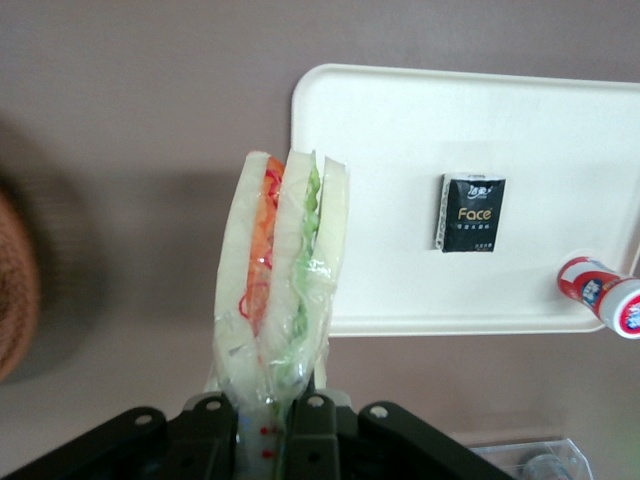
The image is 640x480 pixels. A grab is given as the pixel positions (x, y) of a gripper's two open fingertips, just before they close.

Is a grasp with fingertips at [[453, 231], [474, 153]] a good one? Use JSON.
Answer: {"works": false, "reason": "finger_hits_object"}

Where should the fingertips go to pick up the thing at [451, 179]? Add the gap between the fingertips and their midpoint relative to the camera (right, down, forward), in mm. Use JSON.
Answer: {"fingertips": [[419, 213], [503, 204]], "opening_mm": 86, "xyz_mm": [137, -36, 382]}

